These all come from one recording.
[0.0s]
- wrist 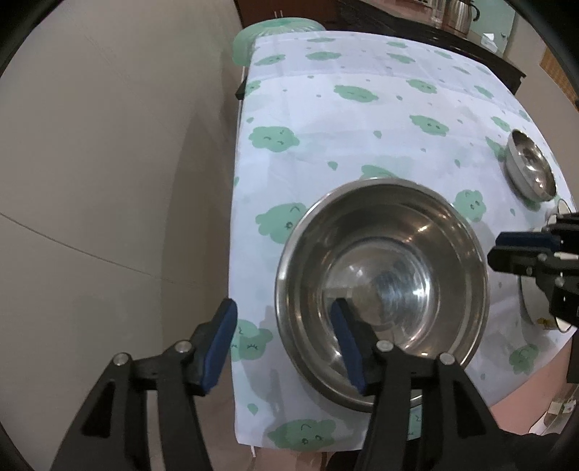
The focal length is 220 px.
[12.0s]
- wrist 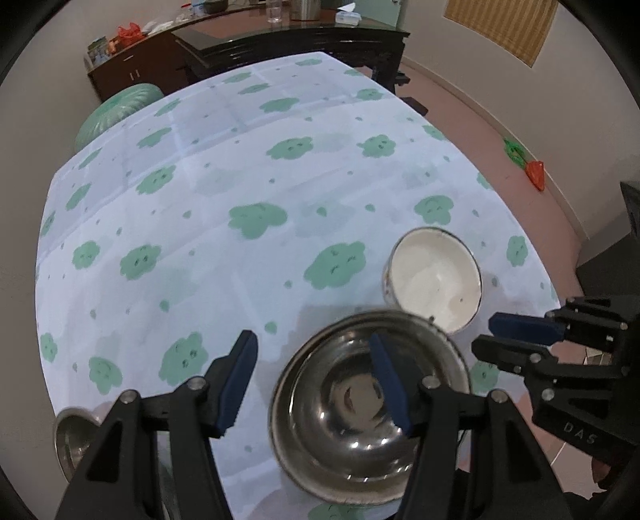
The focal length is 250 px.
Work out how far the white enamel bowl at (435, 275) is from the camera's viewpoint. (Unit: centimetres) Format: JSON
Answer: {"estimate_cm": 25.6}
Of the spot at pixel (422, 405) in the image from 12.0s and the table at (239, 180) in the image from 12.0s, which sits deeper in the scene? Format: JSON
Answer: {"estimate": "table at (239, 180) in the image from 12.0s"}
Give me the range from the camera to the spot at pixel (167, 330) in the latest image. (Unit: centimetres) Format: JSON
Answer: {"estimate_cm": 22.1}
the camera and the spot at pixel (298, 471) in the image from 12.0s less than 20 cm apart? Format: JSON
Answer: {"estimate": true}
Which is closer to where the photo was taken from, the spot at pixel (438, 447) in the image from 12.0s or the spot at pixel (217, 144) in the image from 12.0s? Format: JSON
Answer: {"estimate": "spot at pixel (438, 447) in the image from 12.0s"}
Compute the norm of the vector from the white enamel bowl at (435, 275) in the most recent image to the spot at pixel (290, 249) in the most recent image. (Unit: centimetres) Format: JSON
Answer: {"estimate_cm": 16.7}
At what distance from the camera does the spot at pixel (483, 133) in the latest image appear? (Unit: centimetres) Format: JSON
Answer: {"estimate_cm": 172.2}
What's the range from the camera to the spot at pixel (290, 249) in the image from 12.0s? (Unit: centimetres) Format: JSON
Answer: {"estimate_cm": 25.9}
